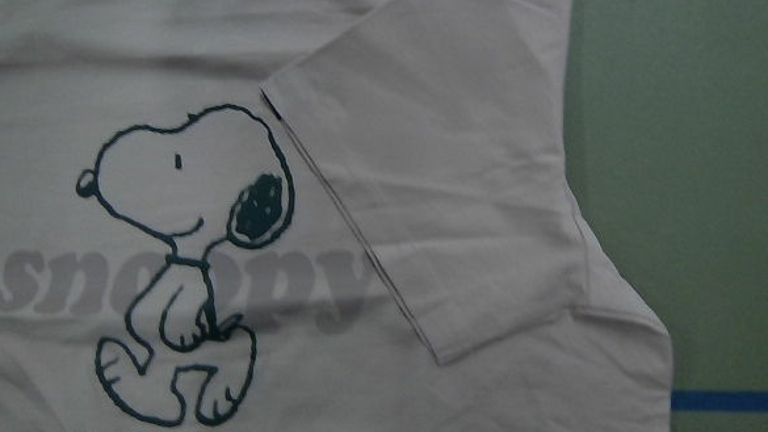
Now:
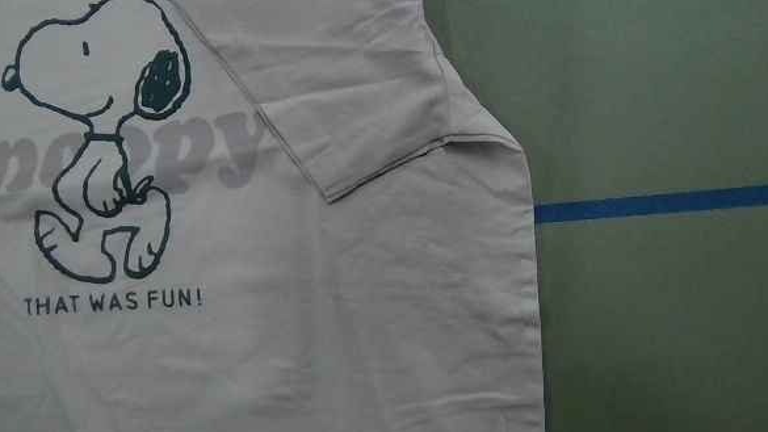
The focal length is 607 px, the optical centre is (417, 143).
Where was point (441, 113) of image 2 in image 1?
[579, 282]
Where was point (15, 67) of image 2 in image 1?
[94, 172]
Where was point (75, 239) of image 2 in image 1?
[141, 373]
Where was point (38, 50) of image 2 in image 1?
[123, 157]
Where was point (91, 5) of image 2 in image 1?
[189, 115]
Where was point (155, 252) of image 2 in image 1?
[234, 398]
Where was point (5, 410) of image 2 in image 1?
out of view
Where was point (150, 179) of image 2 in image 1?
[239, 317]
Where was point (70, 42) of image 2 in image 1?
[160, 152]
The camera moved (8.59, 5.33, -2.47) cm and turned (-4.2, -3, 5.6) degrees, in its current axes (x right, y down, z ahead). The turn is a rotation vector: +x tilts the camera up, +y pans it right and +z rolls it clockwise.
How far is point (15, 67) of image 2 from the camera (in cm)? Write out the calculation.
Match in image 1: (94, 172)
Lens distortion: small
With the camera's turn undone = (94, 172) rotated by (4.2, 3, -5.6) degrees = (137, 156)
Parallax in x = 137 − 15 = 122 px
Pixels from centre = 137 − 417 = -280 px
Depth = (focal length × move right − pixels from centre × move ahead) / parallax = (607 × 8.59 − (-280) × (-2.47)) / 122 = (5214.13 − 691.6) / 122 = 4522.53 / 122 = 37.1 cm
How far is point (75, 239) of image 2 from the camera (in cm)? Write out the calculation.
Match in image 1: (141, 373)
Lens distortion: small
With the camera's turn undone = (141, 373) rotated by (4.2, 3, -5.6) degrees = (205, 342)
Parallax in x = 205 − 75 = 130 px
Pixels from centre = 205 − 417 = -212 px
Depth = (focal length × move right − pixels from centre × move ahead) / parallax = (607 × 8.59 − (-212) × (-2.47)) / 130 = (5214.13 − 523.64) / 130 = 4690.49 / 130 = 36.1 cm
